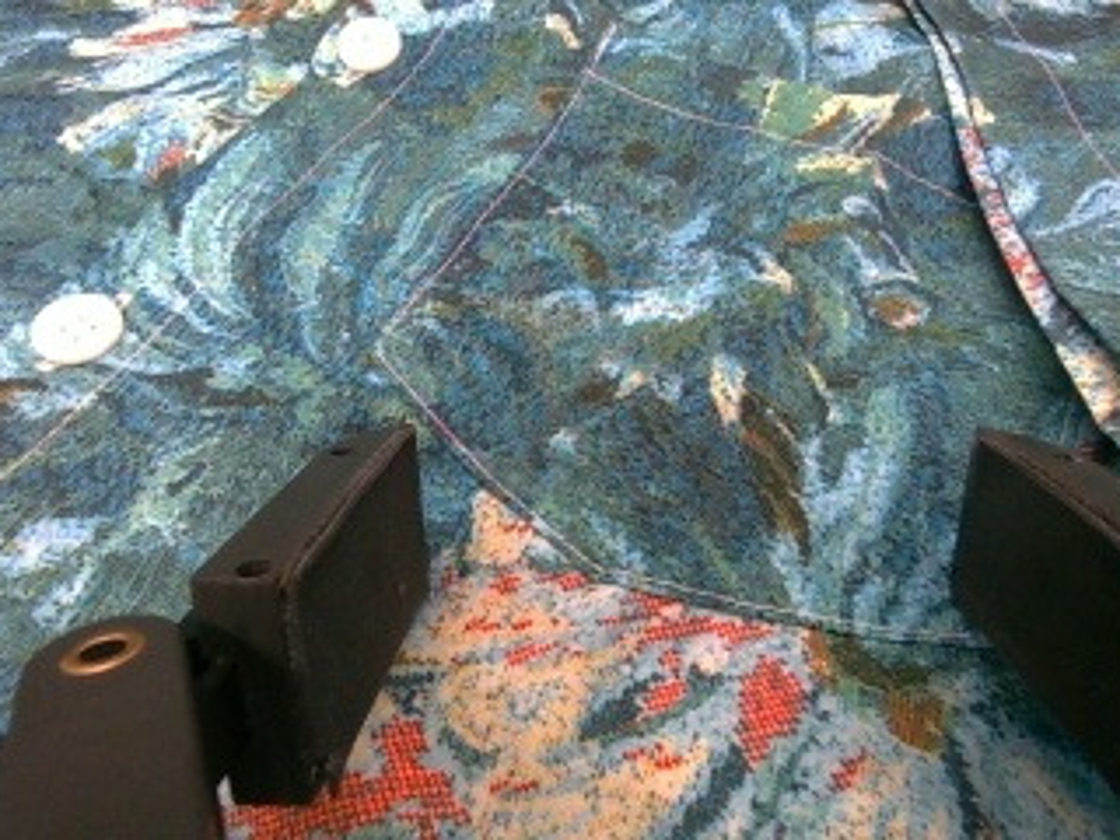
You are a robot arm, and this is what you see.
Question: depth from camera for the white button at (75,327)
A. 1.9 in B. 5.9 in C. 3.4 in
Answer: B. 5.9 in

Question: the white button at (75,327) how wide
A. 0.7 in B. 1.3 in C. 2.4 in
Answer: A. 0.7 in

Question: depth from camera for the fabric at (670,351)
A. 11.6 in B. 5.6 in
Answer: B. 5.6 in

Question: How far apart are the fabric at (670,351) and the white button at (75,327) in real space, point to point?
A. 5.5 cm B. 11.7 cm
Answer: B. 11.7 cm

